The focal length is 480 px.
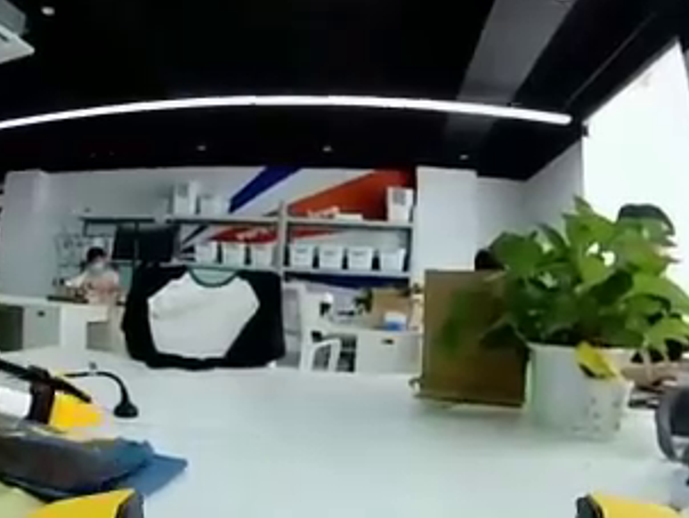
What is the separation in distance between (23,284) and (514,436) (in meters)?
6.631

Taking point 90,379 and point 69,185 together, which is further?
point 69,185

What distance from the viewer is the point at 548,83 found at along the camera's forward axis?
3777mm

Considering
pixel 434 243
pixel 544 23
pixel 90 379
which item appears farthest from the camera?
pixel 434 243

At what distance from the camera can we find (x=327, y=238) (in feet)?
17.903

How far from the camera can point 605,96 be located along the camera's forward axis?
342.3 cm

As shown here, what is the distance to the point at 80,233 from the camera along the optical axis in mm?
5674

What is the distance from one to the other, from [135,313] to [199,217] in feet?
14.748

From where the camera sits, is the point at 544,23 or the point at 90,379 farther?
the point at 544,23

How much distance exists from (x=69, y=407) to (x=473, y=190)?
5570 mm

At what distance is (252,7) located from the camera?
3165 mm

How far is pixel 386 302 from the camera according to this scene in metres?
3.242

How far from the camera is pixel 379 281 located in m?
5.266

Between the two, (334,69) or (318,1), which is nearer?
(318,1)

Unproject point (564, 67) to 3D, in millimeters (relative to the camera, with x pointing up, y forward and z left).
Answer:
(1597, 3437, -1784)

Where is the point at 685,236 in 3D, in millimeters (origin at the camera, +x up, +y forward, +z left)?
(170, 2437, -2102)

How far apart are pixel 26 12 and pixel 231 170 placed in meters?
3.416

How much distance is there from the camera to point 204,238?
558.5 centimetres

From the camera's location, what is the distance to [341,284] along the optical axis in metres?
5.305

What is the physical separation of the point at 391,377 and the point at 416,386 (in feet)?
0.774

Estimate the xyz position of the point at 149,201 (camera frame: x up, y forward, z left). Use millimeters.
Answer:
(745, 5769, 2484)

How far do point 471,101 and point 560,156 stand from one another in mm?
1250

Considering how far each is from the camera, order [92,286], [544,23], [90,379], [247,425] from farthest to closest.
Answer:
[92,286], [544,23], [90,379], [247,425]
